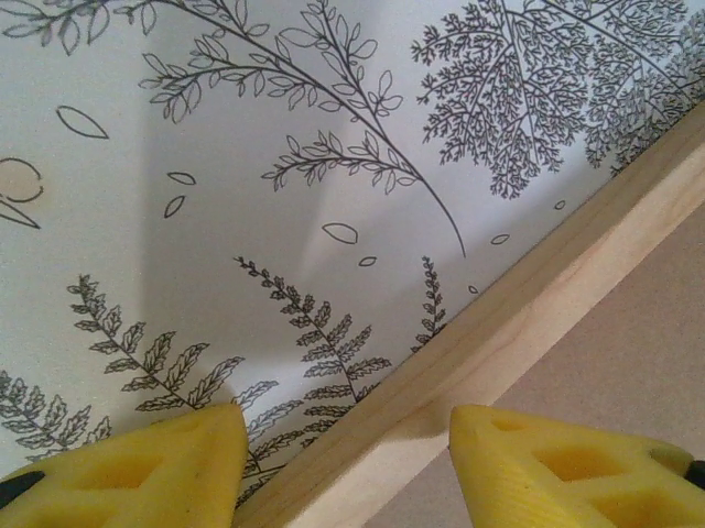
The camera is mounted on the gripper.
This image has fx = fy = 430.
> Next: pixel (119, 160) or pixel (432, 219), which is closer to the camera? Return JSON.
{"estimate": "pixel (119, 160)"}
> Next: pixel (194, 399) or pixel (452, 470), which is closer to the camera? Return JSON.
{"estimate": "pixel (194, 399)"}
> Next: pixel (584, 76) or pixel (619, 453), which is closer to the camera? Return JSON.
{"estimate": "pixel (619, 453)"}
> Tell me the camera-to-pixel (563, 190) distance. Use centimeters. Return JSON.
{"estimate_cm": 12}
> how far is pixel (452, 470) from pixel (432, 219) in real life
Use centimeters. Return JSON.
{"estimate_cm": 7}
